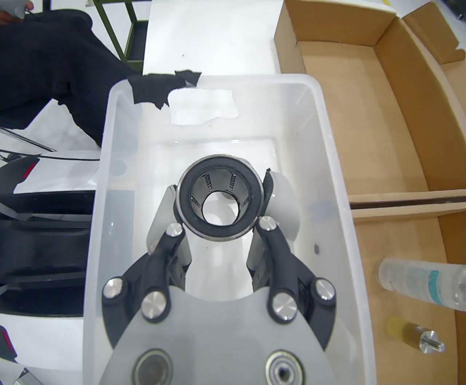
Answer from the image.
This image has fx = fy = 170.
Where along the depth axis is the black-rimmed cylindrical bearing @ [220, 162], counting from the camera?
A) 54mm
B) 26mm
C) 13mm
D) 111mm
D

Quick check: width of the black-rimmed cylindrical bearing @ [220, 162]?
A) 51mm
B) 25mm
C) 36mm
A

